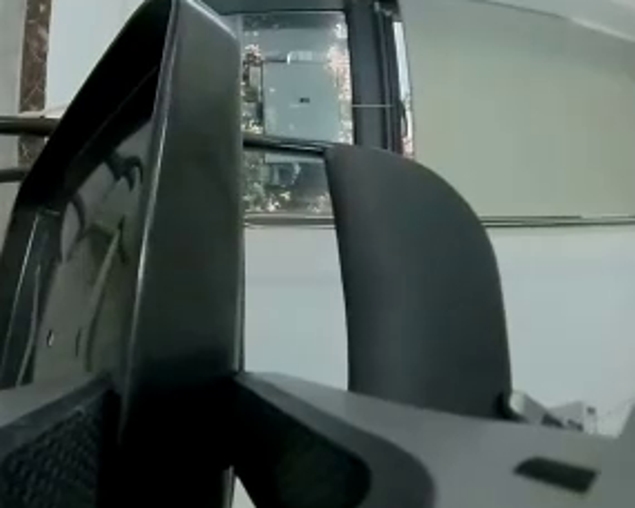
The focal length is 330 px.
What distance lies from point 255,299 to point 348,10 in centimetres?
100.7

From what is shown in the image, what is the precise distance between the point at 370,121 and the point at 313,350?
72.5cm

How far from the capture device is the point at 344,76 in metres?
1.16

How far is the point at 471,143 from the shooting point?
1090 mm

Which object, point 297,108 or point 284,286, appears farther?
point 297,108

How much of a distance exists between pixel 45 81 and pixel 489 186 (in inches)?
54.54

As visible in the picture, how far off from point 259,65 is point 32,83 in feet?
2.56

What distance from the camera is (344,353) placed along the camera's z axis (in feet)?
3.09

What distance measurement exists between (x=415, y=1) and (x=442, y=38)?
5.92 inches

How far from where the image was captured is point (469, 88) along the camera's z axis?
1.06m

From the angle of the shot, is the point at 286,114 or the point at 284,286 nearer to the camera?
the point at 284,286

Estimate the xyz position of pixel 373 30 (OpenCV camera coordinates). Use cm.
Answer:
(23.7, -73.1, 104.5)

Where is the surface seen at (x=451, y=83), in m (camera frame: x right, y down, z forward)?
(0.458, -0.516, 1.050)

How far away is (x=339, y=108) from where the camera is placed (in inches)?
46.26

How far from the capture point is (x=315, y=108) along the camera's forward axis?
45.77 inches

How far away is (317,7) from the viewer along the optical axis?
1049mm

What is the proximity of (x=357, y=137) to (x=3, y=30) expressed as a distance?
44.53 inches

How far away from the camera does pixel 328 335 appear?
0.93 metres

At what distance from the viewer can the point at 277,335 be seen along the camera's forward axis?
902 millimetres

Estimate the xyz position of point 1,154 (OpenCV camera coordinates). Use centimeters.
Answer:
(-79.9, -24.6, 58.3)

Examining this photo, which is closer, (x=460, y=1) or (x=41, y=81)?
(x=41, y=81)
